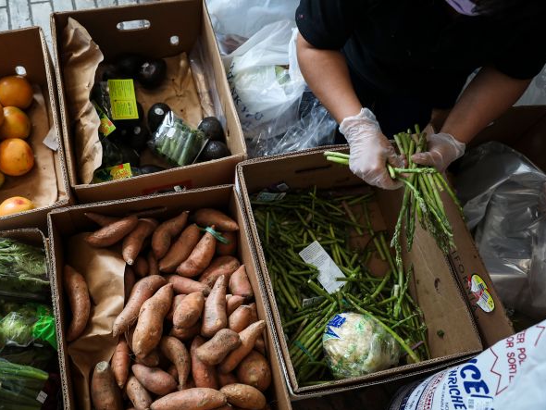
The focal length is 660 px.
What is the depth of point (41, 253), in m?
1.410
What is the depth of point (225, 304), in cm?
139.4
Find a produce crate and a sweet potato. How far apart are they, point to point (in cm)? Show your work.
Produce crate: pixel (422, 286), depth ≈ 150.5 cm
Sweet potato: pixel (76, 302), depth ≈ 137.1 cm
Difference across the image ≈ 75.7 cm
Depth difference = 150.5 − 137.1 = 13.4 cm
Total distance = √(difference across the image² + depth difference²) = √(75.7² + 13.4²) = 76.9 cm
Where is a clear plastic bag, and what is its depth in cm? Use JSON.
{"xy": [178, 141], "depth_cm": 164.1}
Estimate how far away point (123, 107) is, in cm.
171.3
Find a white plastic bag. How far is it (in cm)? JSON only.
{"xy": [266, 78], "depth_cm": 175.5}
